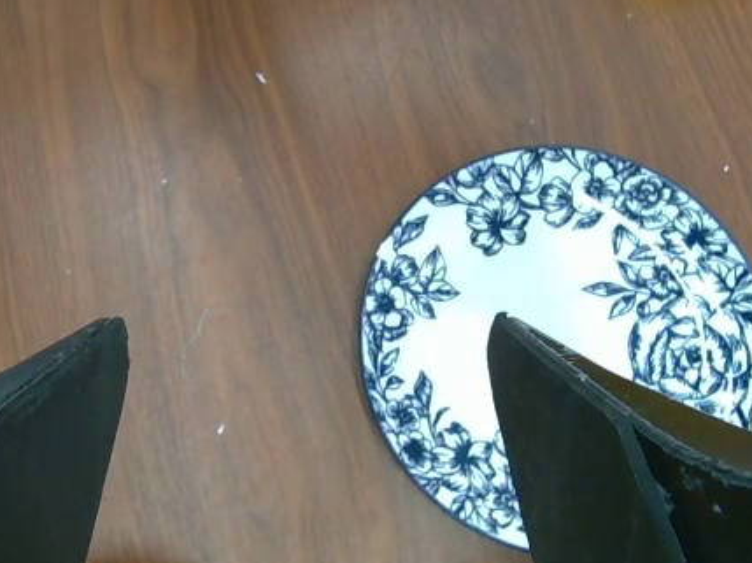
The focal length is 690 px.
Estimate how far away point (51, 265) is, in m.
0.412
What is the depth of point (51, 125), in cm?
43.2
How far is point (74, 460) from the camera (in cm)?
11.6
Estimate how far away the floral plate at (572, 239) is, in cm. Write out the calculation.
Actual size: about 21.2 cm
Opposite edges: (376, 414), (734, 241)
Apparent size = sqrt((734 - 376)^2 + (414 - 241)^2) = 398 px
Depth = focal length * actual size / apparent size = 690 * 21.2 / 398 = 36.8 cm
